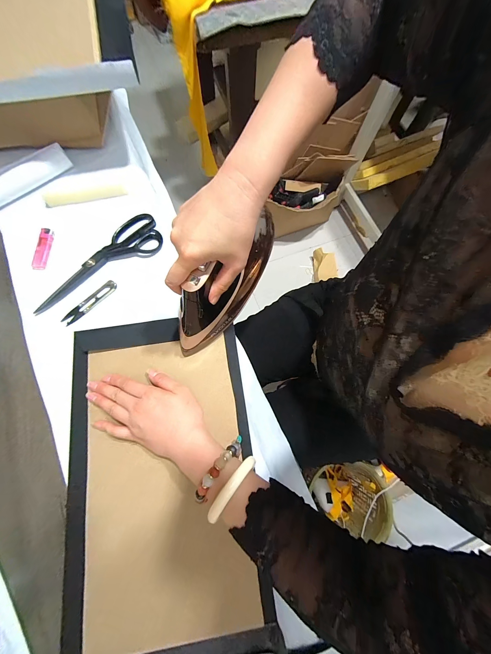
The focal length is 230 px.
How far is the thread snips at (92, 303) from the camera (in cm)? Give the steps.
Edges: (65, 322), (116, 283)
Physical span ~ 10.7 cm
Span in pixels = sqrt((116 - 65)**2 + (322 - 283)**2) = 64 px
Distance from the camera = focal length * physical span / span in pixels = 230 * 10.7 / 64 = 38.5 cm
